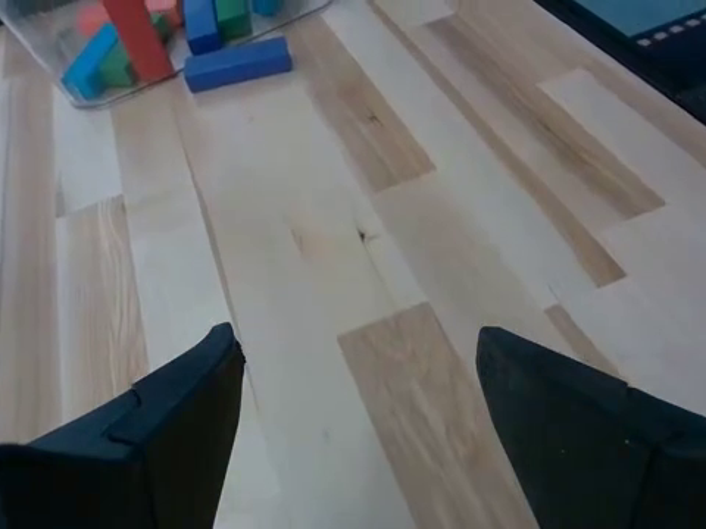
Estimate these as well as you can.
Would the horizontal pixel coordinate of the centre be larger than that of the green bar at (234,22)?
1. yes
2. no
1
If the camera turned away from the green bar by mistake, from which edge of the view would the green bar leave, right or left?
1. right
2. left
2
